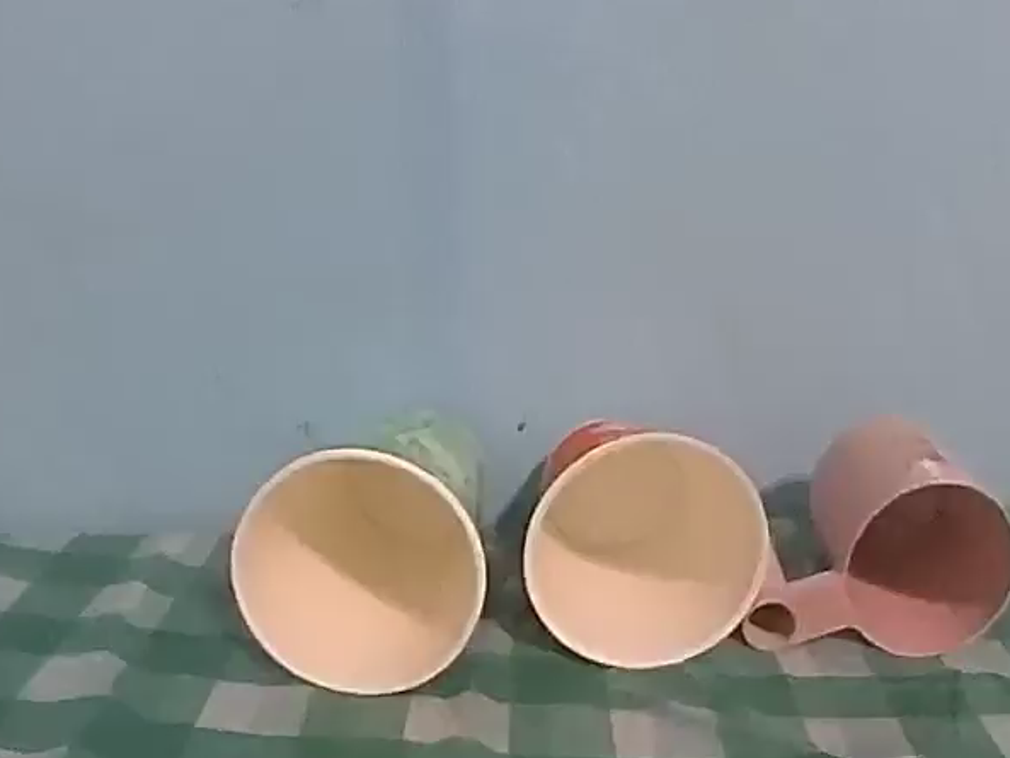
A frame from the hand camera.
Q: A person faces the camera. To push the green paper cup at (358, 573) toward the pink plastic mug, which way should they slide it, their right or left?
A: left
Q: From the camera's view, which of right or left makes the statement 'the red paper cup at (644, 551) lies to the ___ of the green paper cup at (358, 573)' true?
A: right
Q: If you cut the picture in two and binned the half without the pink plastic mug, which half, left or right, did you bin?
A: left
